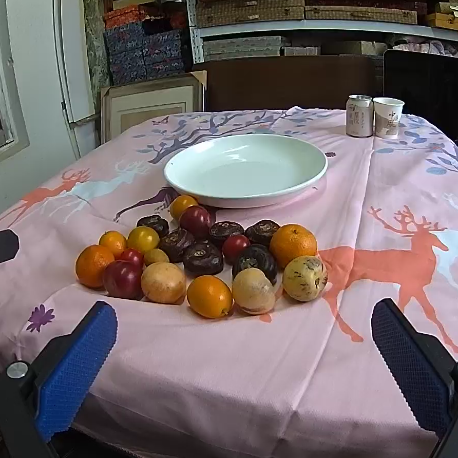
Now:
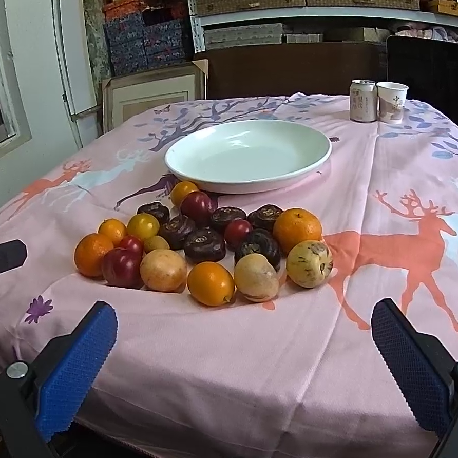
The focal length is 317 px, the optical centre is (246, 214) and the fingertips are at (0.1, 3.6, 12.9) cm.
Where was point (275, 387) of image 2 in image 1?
[271, 396]
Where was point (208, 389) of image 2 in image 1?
[206, 398]
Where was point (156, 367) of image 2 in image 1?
[155, 376]
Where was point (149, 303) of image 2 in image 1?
[149, 313]
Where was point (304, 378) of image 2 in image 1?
[299, 387]
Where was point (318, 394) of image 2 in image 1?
[311, 402]
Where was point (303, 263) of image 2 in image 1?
[298, 278]
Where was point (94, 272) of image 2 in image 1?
[95, 283]
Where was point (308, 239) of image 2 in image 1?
[304, 254]
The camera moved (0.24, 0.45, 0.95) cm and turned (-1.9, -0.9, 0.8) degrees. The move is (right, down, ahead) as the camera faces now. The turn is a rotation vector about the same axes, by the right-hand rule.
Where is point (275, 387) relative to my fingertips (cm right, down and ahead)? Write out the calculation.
In image 1: (271, 396)
Lens distortion: too large to triangulate
Depth ≈ 17.4 cm
Right of the camera ≈ 1.8 cm
Down from the camera ≈ 10.7 cm
Offset = (right, down, depth) − fingertips = (1.8, 10.7, 17.4) − (0.1, 3.6, 12.9) = (1.7, 7.1, 4.5) cm
Between the fingers? no
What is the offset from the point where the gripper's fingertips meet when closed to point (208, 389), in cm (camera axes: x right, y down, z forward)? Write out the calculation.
In image 1: (206, 398)
Lens distortion: too large to triangulate
Depth ≈ 17.9 cm
Right of the camera ≈ -2.4 cm
Down from the camera ≈ 11.2 cm
Offset = (right, down, depth) − fingertips = (-2.4, 11.2, 17.9) − (0.1, 3.6, 12.9) = (-2.5, 7.6, 5.0) cm
Between the fingers? no
